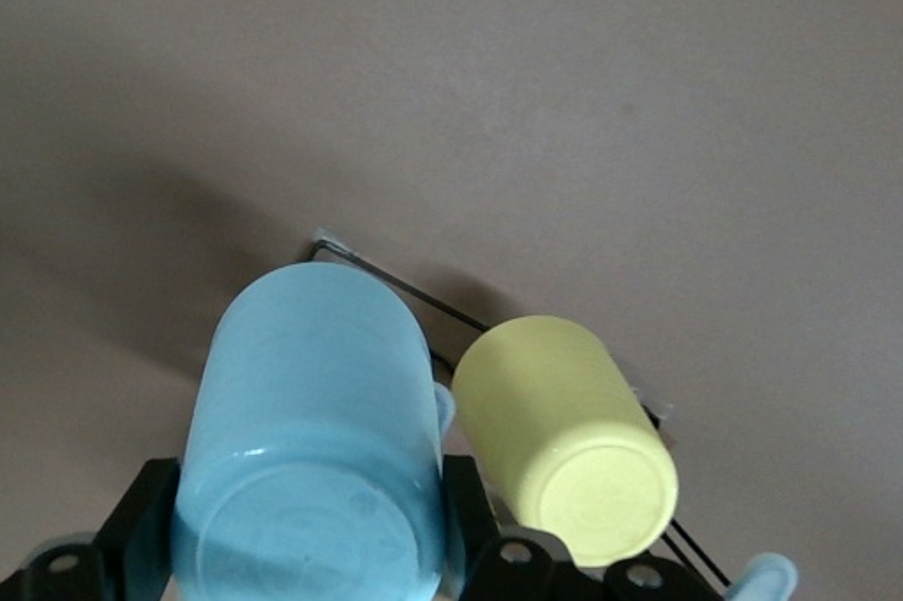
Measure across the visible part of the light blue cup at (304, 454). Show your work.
Actual span ≈ 5.3 cm
Opposite edges: (187, 449), (439, 461)
Apparent span = sqrt((439 - 187)^2 + (461 - 449)^2) = 252 px
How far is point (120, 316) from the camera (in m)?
0.375
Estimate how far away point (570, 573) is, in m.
0.114
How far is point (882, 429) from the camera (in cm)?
42.3
